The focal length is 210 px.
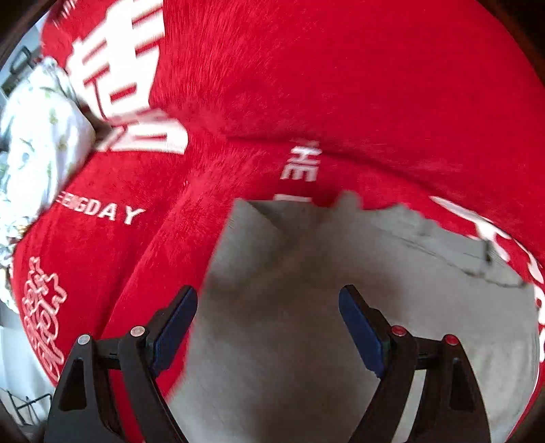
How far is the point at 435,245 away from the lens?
0.482 ft

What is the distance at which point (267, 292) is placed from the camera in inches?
5.06

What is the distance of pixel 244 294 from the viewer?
0.127 m

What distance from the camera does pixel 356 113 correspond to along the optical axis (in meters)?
0.131

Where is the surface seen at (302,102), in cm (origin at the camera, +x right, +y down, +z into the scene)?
(2.8, -10.3, 14.2)

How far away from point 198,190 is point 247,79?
0.138 m

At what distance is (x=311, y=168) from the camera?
0.216 m

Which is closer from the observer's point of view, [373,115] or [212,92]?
[373,115]

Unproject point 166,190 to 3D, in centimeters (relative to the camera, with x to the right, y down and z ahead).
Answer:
(-13.2, -5.5, 25.0)

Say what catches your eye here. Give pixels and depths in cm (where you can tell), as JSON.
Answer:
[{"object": "white floral-patterned cushion", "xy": [37, 136]}, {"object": "red plush cover", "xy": [341, 85], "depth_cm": 11.7}]

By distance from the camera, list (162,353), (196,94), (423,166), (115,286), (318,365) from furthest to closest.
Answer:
(115,286)
(196,94)
(423,166)
(318,365)
(162,353)

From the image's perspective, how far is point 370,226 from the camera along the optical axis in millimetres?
161

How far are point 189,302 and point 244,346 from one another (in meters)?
0.045

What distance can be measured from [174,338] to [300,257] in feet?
0.315

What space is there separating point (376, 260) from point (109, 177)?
365 millimetres

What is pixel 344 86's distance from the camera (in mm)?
116

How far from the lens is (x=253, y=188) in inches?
8.31

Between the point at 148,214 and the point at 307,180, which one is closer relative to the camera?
the point at 307,180
